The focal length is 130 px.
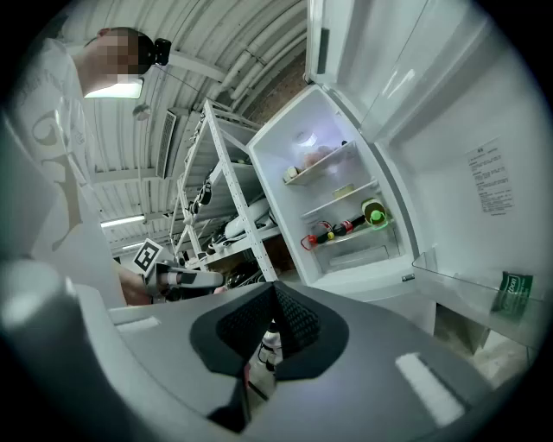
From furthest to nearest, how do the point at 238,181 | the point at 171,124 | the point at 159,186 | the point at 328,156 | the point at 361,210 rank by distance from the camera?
1. the point at 159,186
2. the point at 171,124
3. the point at 238,181
4. the point at 361,210
5. the point at 328,156

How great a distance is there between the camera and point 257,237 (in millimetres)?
551

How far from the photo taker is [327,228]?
62.4 centimetres

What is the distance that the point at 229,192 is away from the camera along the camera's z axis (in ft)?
3.03

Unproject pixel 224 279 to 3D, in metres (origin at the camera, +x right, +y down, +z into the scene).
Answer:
(-0.095, 0.114, 0.216)

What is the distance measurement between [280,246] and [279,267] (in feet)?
0.74

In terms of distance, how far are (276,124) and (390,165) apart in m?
0.49

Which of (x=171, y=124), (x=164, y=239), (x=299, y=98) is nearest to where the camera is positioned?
(x=299, y=98)

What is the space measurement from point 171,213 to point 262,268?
3593 mm

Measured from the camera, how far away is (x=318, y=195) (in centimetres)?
87.1

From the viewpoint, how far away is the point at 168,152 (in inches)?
56.22

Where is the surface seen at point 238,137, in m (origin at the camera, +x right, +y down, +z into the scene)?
(-0.311, -0.652, 0.950)

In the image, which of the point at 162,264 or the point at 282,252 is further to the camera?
the point at 282,252

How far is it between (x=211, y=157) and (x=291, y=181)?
819mm

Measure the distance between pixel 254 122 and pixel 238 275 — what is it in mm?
1596

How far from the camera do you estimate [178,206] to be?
1.51 meters

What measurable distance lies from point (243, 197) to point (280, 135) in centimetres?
36.8

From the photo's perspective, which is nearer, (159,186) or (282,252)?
(282,252)

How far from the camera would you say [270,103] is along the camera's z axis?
43.49 inches

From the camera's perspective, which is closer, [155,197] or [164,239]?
[155,197]

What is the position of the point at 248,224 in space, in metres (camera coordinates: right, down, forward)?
(-0.119, 0.030, 0.551)

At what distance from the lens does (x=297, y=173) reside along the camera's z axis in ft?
2.13

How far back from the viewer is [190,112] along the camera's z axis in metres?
1.16
